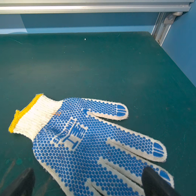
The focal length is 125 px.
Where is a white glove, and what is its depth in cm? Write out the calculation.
Pixel: (81, 147)
Endpoints: (60, 186), (128, 129)
Apparent span = √((128 - 60)² + (186 - 129)²) = 89 px
Real span ≈ 11.1 cm
Depth = focal length × real span / apparent span = 125 × 11.1 / 89 = 15.6 cm
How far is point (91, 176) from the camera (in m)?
0.145
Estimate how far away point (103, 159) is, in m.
0.158
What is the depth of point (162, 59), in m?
0.304
